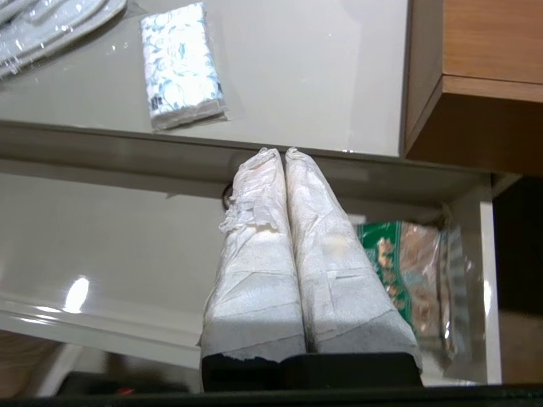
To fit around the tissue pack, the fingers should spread 9.8 cm.
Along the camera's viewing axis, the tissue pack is 53.7 cm out.
